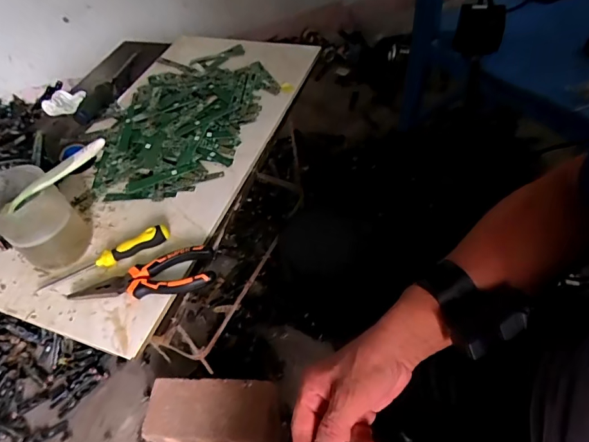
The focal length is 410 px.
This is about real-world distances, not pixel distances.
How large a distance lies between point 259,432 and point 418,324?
430mm

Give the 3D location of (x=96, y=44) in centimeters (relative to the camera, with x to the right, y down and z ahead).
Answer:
(-59.9, -53.7, 125.4)

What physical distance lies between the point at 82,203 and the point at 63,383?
48.6cm

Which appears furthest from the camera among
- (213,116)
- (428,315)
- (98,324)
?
(213,116)

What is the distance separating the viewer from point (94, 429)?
2.522ft

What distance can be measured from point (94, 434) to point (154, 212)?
0.512m

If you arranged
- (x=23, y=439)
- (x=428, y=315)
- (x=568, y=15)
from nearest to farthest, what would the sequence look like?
(x=428, y=315), (x=568, y=15), (x=23, y=439)

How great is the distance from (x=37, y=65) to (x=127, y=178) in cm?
95.1

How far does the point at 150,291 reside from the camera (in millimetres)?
437

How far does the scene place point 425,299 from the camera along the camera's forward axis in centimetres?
36.4

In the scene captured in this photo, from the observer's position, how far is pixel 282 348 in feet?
2.740

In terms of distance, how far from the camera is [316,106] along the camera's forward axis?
3.884 ft

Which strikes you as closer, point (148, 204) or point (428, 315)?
point (428, 315)

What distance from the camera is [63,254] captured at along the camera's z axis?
18.32 inches

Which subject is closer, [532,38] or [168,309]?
[168,309]

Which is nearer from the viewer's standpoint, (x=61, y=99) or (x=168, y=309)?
(x=168, y=309)

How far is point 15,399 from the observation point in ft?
2.674

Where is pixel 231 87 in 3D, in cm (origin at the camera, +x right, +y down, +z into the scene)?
(-9.8, -20.6, 63.9)

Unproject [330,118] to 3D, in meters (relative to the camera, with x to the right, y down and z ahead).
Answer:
(0.099, -0.285, 1.150)

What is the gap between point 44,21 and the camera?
3.845 feet

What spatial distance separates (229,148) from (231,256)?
0.443 metres

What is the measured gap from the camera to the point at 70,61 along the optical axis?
125.8cm

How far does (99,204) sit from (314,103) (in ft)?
2.665
